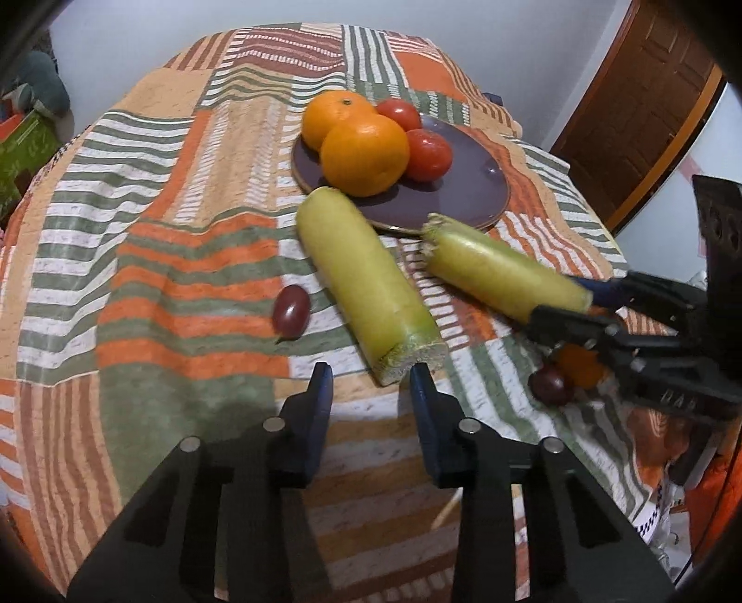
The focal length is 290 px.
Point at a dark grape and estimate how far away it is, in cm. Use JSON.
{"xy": [290, 311], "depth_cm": 13.0}
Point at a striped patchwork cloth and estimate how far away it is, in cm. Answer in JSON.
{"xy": [186, 232], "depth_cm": 16.2}
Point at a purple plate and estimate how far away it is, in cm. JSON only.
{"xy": [463, 194], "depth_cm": 22.3}
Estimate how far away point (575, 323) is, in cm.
11.7
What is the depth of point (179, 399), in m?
0.093
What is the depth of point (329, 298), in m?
0.149
